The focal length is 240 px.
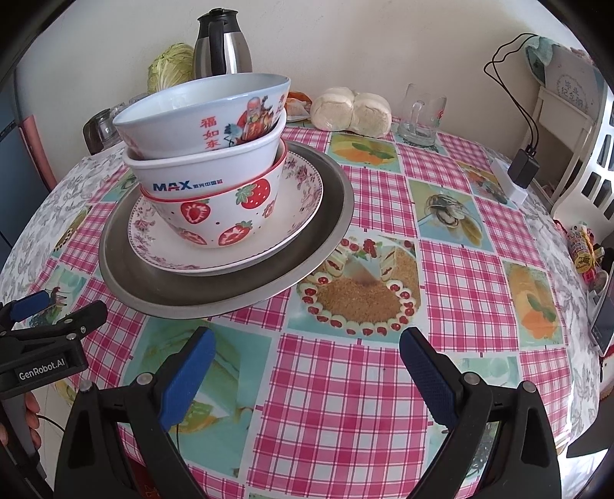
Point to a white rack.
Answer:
(576,115)

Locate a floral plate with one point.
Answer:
(303, 207)

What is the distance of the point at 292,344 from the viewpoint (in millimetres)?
172

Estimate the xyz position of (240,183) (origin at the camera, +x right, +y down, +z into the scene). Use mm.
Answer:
(-37, -46, 126)

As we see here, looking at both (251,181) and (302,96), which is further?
(302,96)

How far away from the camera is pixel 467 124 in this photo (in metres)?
0.45

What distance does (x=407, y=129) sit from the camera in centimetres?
38.4

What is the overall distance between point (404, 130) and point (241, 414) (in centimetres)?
51.9

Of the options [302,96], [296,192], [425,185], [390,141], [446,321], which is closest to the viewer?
[446,321]

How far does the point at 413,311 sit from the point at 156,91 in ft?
2.08

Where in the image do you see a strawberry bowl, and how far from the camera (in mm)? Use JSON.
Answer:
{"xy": [226, 219], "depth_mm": 142}

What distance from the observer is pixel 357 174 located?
30.7cm

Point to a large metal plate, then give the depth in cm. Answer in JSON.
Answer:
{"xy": [322, 215], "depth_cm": 17.7}

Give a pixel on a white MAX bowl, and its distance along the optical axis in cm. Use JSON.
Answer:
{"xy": [215, 169], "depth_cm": 11.0}

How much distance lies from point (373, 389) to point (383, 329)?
51mm

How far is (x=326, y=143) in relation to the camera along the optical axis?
35.2cm

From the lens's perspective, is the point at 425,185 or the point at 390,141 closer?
the point at 425,185

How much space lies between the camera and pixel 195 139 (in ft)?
0.30

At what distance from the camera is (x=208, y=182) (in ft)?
0.38

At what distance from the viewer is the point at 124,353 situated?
0.15m

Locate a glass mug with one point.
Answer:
(420, 115)

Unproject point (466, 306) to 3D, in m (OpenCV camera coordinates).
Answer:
(0.158, 0.042, 0.190)

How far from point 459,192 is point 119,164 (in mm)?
649
